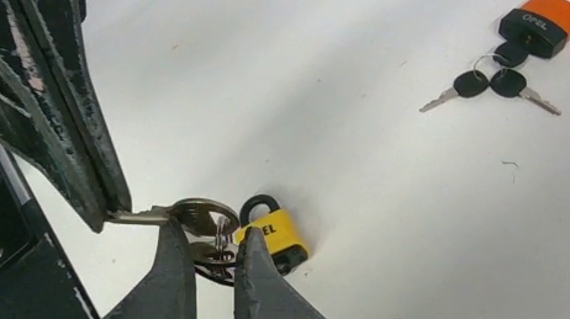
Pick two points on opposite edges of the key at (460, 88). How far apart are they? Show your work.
Physical span ≈ 5.4 cm
Opposite edges: (420, 109), (485, 76)
Span in pixels = √((485 - 420)² + (109 - 76)²) = 73 px
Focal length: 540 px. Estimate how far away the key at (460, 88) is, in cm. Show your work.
Distance from the camera = focal length × physical span / span in pixels = 540 × 5.4 / 73 = 39.9 cm
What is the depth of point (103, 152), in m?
0.14
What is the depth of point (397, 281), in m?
0.36
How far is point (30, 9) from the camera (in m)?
0.13
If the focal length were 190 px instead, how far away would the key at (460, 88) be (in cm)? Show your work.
Distance from the camera = focal length × physical span / span in pixels = 190 × 5.4 / 73 = 14.1 cm
